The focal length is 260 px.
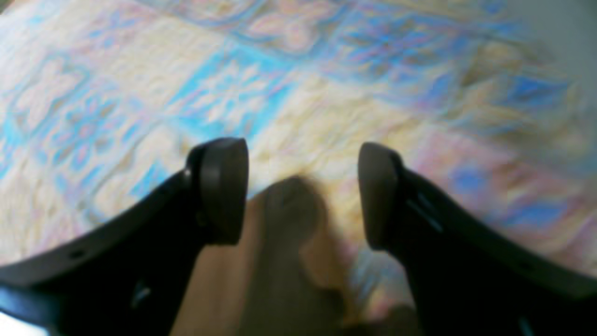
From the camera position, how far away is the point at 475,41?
16.4 centimetres

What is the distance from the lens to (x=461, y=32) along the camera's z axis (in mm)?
169

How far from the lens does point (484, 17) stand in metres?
0.171

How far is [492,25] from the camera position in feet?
0.547
